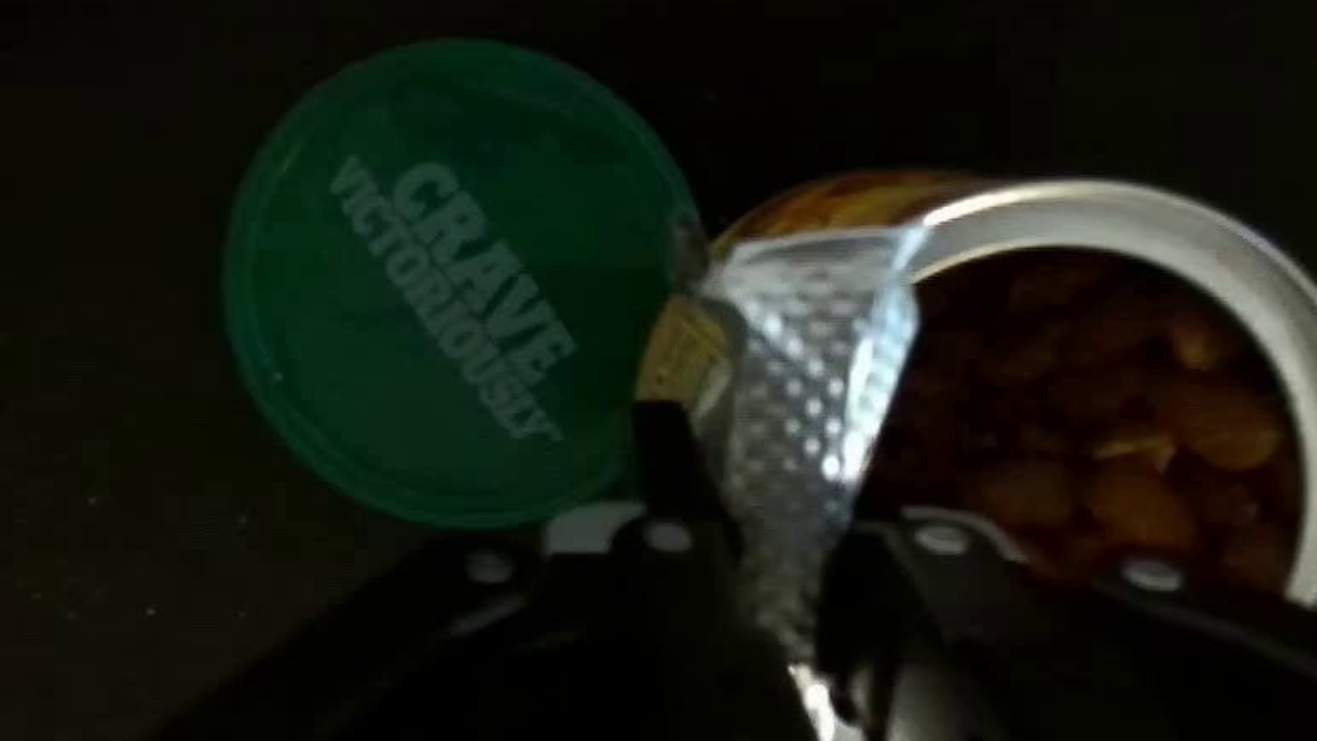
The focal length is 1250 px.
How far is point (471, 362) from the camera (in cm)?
22.7
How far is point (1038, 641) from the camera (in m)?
0.103
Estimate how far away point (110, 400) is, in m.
0.244
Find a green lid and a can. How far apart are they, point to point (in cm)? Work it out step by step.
Green lid: at (464, 202), depth ≈ 22.1 cm
Can: at (988, 219), depth ≈ 15.3 cm
Difference in the image plane ≈ 6.7 cm
Depth difference = 22.1 − 15.3 = 6.8 cm
Total distance = √(difference in the image plane² + depth difference²) = √(6.7² + 6.8²) = 9.5 cm
